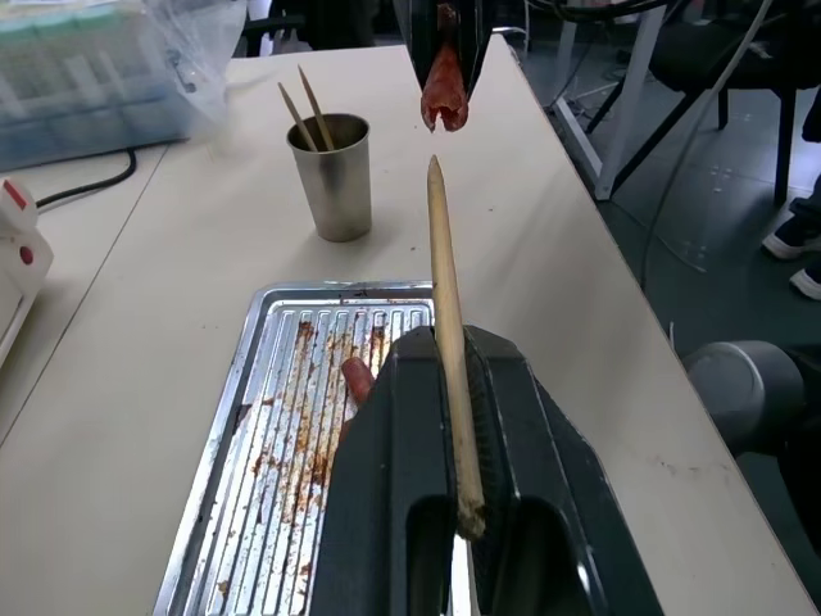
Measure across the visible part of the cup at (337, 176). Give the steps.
Physical span ≈ 5.1 cm
Opposite edges: (304, 188), (368, 166)
Span in pixels = √((368 − 304)² + (188 − 166)²) = 68 px
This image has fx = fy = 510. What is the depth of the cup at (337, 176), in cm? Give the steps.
Distance from the camera = focal length × physical span / span in pixels = 510 × 5.1 / 68 = 38.2 cm
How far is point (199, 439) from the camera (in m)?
0.288
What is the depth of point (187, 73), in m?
0.509
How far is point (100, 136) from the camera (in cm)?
52.5
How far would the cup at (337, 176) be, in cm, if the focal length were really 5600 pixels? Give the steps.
Distance from the camera = focal length × physical span / span in pixels = 5600 × 5.1 / 68 = 420.0 cm
